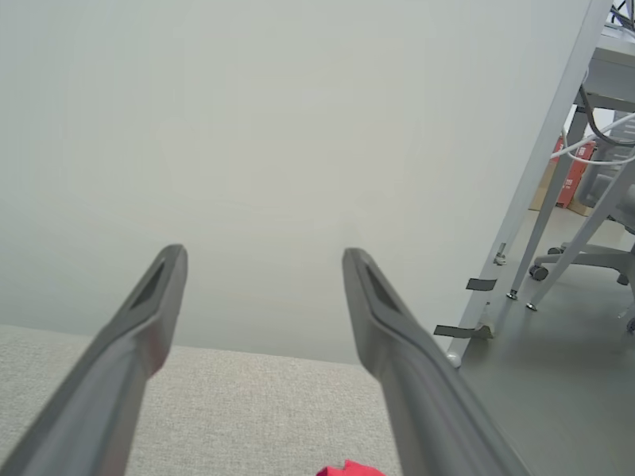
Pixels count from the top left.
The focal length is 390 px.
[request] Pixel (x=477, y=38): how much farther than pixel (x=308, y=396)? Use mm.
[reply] 124 mm
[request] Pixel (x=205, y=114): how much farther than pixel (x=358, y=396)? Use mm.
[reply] 94 mm
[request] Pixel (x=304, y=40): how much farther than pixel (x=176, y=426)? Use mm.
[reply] 174 mm
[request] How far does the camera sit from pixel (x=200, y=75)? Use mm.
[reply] 477 mm
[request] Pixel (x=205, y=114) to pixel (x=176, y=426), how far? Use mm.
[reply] 374 mm
